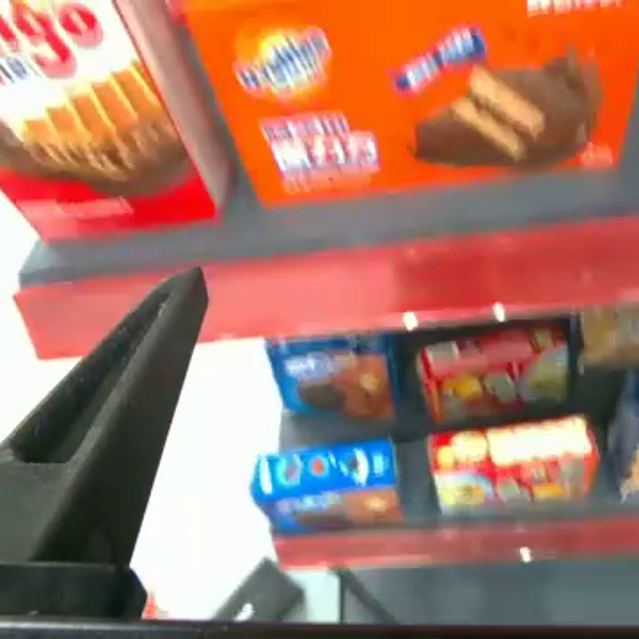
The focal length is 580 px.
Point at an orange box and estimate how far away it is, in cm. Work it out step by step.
Pixel: (398, 94)
Opposite edges: (220, 102), (631, 102)
Size in pixels = 631 - 220 = 411 px
Actual size ~ 17.0 cm
Depth = focal length * actual size / size in pixels = 580 * 17.0 / 411 = 24.0 cm
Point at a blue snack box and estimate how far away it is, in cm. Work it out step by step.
Pixel: (323, 489)
Opposite edges: (252, 495), (397, 479)
Size in pixels = sqrt((397 - 252)**2 + (495 - 479)**2) = 146 px
Actual size ~ 13.4 cm
Depth = focal length * actual size / size in pixels = 580 * 13.4 / 146 = 53.2 cm
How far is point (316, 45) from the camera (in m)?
0.220
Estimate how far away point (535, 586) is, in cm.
89.2
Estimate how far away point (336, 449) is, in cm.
53.9
